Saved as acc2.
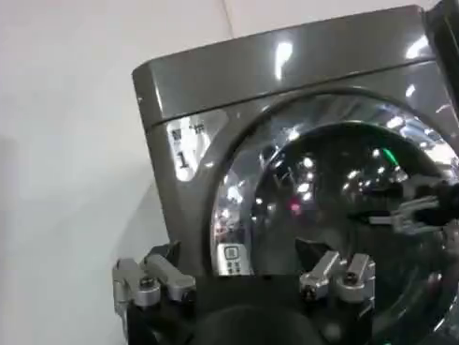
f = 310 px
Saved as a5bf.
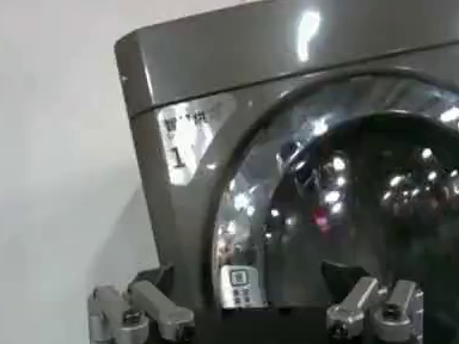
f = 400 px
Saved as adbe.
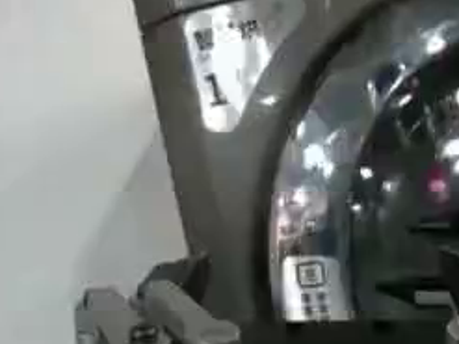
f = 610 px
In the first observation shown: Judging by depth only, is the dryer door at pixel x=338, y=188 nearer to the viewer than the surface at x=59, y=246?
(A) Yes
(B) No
(A) Yes

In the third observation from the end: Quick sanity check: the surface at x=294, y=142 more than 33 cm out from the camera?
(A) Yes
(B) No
(A) Yes

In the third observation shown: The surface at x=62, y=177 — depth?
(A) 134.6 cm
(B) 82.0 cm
(A) 134.6 cm

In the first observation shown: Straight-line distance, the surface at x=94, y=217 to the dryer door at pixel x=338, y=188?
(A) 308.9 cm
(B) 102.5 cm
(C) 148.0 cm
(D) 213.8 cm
(B) 102.5 cm

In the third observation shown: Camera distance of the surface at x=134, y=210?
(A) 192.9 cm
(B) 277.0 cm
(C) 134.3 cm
(C) 134.3 cm

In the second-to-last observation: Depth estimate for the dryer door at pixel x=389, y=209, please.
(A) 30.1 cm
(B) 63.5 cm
(B) 63.5 cm

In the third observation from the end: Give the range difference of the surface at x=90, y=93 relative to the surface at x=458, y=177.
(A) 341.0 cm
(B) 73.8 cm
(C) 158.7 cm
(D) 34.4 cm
(B) 73.8 cm

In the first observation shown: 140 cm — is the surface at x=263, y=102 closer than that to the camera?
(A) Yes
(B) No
(A) Yes

